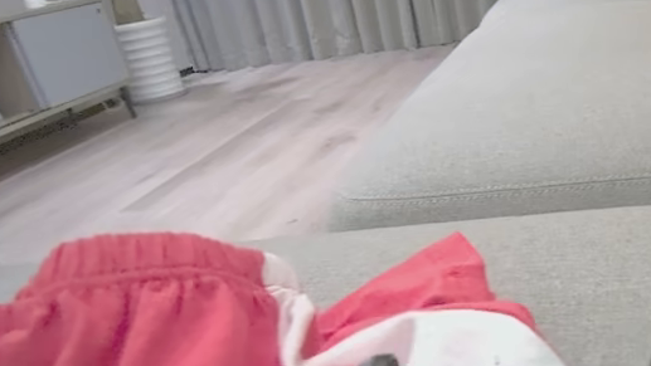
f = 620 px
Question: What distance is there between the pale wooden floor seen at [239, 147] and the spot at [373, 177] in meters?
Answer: roughly 1.75 meters

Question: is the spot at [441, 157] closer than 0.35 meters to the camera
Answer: no

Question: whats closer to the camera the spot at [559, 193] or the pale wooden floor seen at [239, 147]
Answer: the spot at [559, 193]

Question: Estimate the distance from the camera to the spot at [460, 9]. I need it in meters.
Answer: roughly 3.62 meters

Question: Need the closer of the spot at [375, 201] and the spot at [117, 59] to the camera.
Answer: the spot at [375, 201]

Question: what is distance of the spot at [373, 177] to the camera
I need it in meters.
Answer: roughly 0.65 meters

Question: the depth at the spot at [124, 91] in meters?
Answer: roughly 3.28 meters

